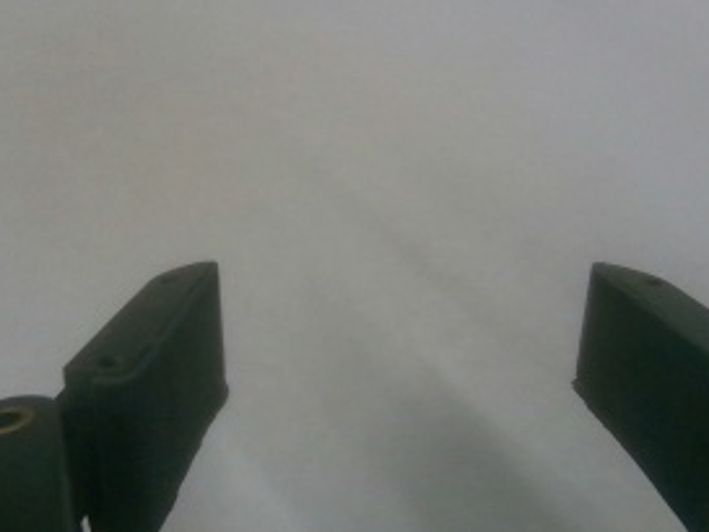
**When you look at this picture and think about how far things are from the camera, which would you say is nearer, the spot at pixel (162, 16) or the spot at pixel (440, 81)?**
spot at pixel (440, 81)

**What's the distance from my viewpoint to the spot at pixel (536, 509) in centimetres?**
13.3

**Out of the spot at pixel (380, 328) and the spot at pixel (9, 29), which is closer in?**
spot at pixel (380, 328)

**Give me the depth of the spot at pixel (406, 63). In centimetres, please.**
21.8

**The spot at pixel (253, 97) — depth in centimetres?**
21.3

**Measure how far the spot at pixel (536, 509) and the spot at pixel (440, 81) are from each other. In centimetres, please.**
14.9

